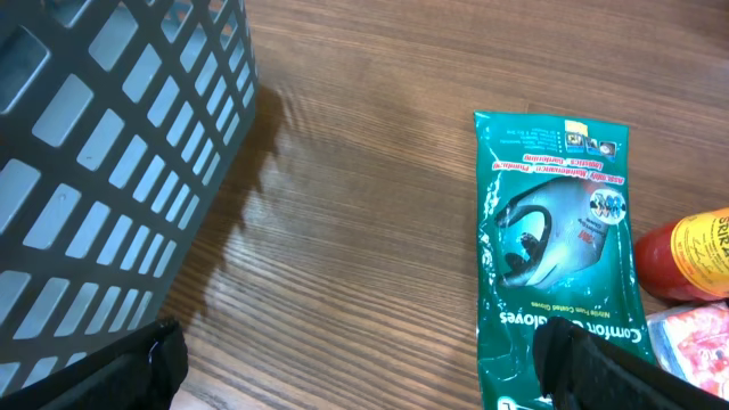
Locate the red bottle relative to the gripper fingertips. Express the answer as x, y, z in cm on the camera axes x right, y down, z forward.
(22.7, -0.1, 16.6)

From the spot where the gripper fingertips meet, where is the teal packet? I want three numbers in cm, along the camera axes x right, y down, z forward.
(15.5, -0.4, 20.3)

